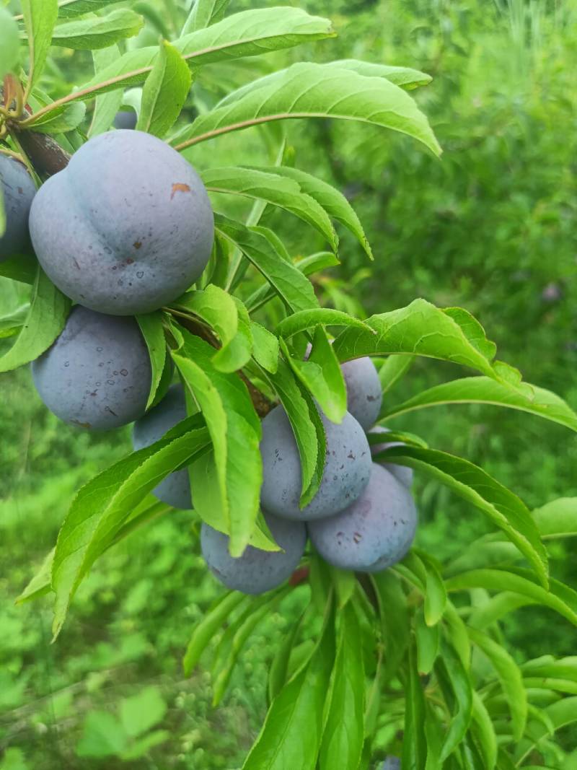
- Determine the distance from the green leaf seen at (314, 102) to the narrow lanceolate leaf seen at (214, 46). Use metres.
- 0.033 m
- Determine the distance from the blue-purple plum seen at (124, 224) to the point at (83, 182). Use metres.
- 0.017 m
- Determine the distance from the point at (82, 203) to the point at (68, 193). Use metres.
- 0.007 m
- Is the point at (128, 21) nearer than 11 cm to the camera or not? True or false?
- false
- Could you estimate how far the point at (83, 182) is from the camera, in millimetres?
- 238 mm
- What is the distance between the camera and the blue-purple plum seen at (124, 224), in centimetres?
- 23.6 cm
